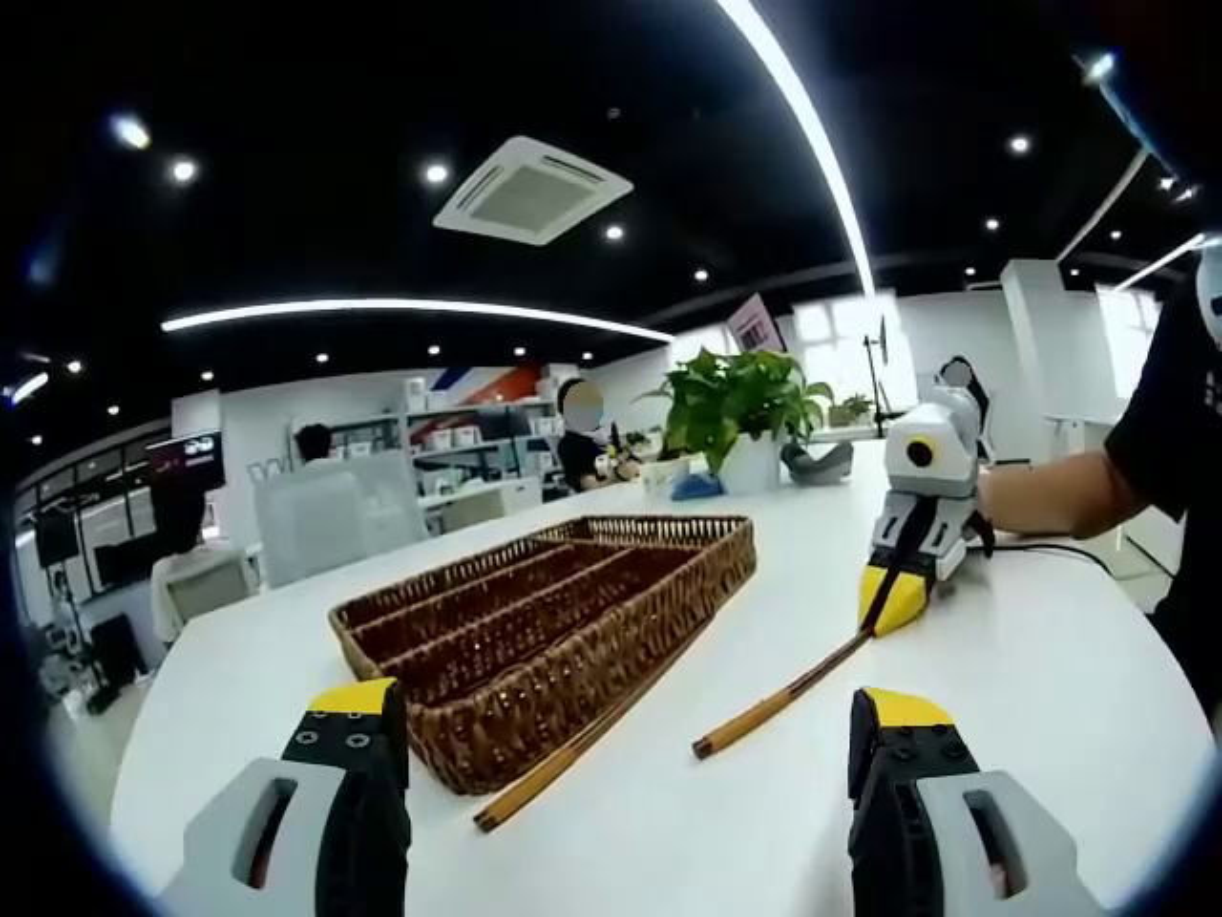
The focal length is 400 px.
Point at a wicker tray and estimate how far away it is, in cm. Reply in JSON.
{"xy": [510, 644], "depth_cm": 25.8}
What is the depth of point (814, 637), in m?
0.240
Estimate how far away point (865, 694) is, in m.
0.090
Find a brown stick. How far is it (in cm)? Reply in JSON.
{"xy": [749, 721], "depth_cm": 16.7}
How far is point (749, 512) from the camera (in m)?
0.654
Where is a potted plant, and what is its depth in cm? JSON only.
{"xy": [736, 405], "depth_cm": 73.5}
